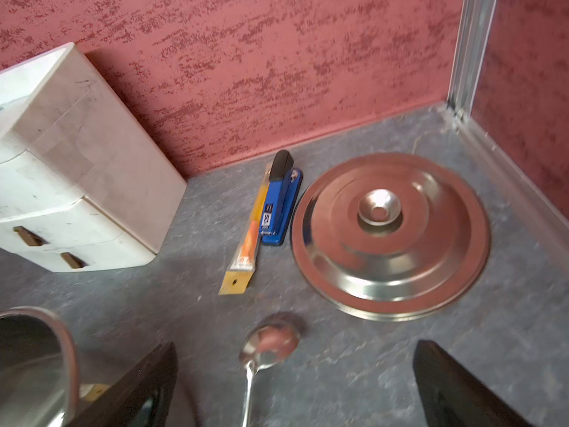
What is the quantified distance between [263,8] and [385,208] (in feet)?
1.118

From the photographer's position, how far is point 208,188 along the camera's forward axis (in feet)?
1.781

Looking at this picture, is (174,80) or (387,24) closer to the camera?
(387,24)

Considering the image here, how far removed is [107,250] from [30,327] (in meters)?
0.199

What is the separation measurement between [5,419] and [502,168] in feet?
2.355

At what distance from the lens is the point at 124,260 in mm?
458

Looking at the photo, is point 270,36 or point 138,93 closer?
point 270,36

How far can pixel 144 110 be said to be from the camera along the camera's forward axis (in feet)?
1.653

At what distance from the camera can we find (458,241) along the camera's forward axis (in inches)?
12.06

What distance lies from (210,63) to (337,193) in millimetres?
305

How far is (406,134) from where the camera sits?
453mm

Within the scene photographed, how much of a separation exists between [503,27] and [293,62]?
0.321m

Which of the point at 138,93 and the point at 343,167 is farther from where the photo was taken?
the point at 138,93

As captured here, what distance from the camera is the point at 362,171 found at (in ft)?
1.376

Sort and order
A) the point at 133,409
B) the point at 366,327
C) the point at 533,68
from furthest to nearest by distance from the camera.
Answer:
the point at 533,68, the point at 366,327, the point at 133,409

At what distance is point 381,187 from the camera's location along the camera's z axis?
37.9cm

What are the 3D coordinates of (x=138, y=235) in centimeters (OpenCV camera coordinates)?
(-24.5, 3.5, 43.6)

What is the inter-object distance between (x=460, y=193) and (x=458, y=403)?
345mm

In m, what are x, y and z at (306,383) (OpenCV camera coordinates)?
(0.024, 0.174, 0.280)

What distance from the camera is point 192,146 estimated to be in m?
0.567

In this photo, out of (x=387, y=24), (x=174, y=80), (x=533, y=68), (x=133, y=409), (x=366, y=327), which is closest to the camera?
(x=133, y=409)

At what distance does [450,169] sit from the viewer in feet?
1.249

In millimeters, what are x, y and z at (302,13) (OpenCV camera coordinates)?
(29, -296, 401)
